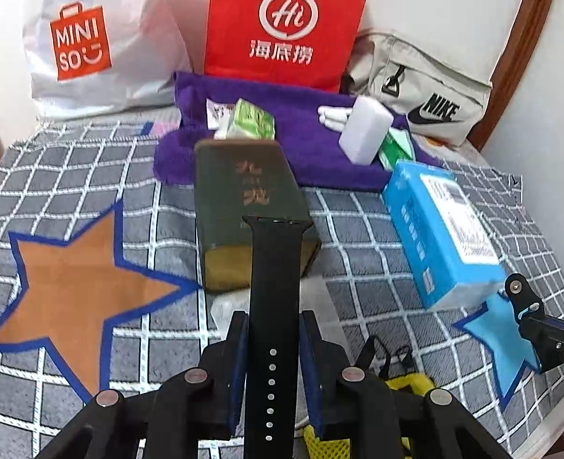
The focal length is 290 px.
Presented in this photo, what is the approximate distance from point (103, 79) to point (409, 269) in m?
0.425

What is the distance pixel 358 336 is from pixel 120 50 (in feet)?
1.306

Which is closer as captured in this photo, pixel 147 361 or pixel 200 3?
pixel 147 361

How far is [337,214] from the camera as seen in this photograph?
0.980 ft

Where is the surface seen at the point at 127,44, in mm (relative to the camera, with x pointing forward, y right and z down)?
(260, -180, -225)

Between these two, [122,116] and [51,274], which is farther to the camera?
[122,116]

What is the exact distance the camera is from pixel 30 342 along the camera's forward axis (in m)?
0.144

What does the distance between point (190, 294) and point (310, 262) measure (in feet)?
0.305

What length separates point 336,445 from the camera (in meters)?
0.136

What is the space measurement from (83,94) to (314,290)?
15.03 inches

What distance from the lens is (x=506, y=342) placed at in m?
0.232

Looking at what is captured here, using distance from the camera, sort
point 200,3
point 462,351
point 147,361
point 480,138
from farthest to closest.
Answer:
point 480,138
point 200,3
point 462,351
point 147,361

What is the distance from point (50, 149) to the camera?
272 mm

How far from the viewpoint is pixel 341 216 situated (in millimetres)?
299

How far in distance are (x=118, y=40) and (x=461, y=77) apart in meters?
0.589

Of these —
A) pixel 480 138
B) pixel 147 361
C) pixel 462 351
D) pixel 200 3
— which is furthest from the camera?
pixel 480 138

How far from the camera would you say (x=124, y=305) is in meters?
0.188

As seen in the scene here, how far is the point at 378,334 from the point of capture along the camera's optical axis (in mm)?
219

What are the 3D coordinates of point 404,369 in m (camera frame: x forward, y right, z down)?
(0.201, 0.100, 0.112)

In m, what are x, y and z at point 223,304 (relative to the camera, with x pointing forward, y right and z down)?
(0.208, -0.044, 0.056)

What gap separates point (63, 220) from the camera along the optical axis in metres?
0.221

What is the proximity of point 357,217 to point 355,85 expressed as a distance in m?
0.300

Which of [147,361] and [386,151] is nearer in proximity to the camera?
[147,361]
